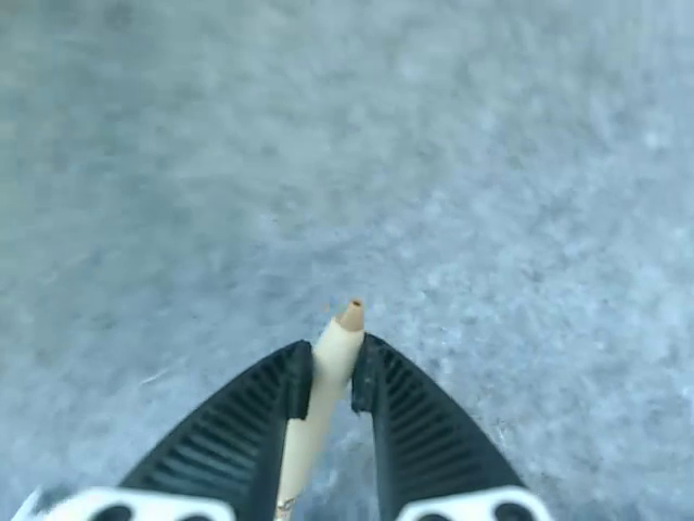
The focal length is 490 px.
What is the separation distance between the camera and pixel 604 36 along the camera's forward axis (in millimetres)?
122

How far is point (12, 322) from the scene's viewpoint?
0.636 feet

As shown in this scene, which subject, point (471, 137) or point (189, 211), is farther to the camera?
point (189, 211)

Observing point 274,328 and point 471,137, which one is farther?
point 274,328

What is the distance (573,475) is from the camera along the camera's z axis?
0.150 meters

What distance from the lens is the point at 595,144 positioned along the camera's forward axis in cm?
12.9

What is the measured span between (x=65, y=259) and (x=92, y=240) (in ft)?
0.051

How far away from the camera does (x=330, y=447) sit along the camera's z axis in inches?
6.66

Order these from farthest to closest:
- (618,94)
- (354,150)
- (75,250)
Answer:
(75,250) → (354,150) → (618,94)

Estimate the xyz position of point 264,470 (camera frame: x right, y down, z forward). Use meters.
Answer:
(-0.017, 0.037, 0.086)

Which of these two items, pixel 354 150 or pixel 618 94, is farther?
pixel 354 150

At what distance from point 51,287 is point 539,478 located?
0.184 metres

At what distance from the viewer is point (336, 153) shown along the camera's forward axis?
146 mm

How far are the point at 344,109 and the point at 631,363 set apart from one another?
0.109 metres

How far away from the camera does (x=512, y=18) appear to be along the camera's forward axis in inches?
4.98

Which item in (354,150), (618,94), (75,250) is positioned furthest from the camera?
(75,250)

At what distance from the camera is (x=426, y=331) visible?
15.2 cm

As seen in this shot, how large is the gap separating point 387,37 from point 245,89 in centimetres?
4.6

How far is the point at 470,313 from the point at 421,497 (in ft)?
0.246

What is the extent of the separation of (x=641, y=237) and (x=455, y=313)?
5.4 cm

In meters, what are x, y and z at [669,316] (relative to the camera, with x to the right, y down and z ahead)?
(0.084, 0.015, 0.133)

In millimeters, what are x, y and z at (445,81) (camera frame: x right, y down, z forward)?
(23, -49, 134)

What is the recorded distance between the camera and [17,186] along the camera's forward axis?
0.585ft
